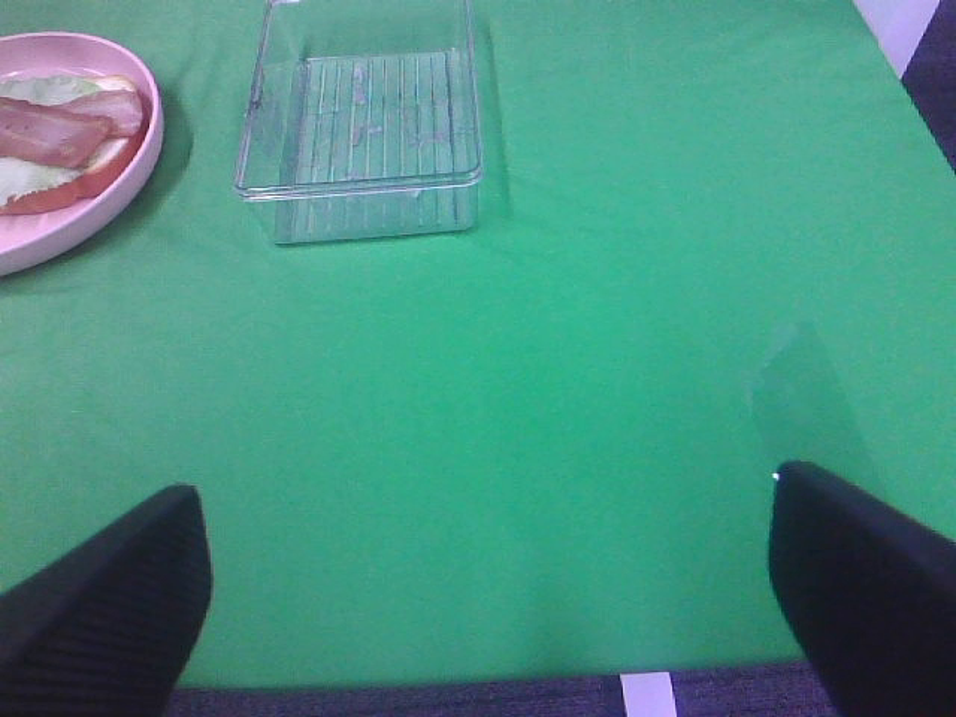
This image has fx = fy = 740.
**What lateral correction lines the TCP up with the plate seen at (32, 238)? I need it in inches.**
Left by 9.2 in.

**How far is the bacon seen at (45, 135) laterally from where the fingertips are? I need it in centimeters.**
Left by 25.1 cm.

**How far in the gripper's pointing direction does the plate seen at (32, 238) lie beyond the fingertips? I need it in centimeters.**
Approx. 29.9 cm.

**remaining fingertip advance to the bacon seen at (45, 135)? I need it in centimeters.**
Approx. 36.8 cm.

